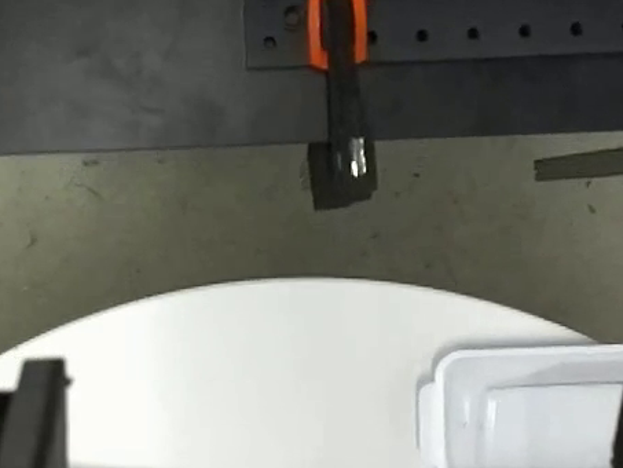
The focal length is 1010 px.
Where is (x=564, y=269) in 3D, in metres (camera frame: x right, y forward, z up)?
(0.357, 1.529, -0.053)

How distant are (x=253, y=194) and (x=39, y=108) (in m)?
0.94

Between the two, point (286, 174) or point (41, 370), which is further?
point (286, 174)

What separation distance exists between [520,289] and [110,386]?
36.56 inches

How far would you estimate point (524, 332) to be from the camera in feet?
2.38

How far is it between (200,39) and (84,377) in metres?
0.28

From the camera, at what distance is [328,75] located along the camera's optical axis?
537mm

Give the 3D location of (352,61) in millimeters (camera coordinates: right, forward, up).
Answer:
(20, 536, 89)

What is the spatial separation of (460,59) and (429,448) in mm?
294

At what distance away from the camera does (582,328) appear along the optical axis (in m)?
1.53

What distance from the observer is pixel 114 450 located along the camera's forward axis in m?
0.71

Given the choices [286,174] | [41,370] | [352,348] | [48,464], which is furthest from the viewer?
[286,174]

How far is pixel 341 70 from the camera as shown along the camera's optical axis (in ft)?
1.75

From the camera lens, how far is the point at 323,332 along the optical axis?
718mm

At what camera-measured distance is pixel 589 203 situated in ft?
5.02

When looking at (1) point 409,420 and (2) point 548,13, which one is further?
(1) point 409,420

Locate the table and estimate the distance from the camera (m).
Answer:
[228,390], 0.713 m

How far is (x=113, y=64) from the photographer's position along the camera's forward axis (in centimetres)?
54.8
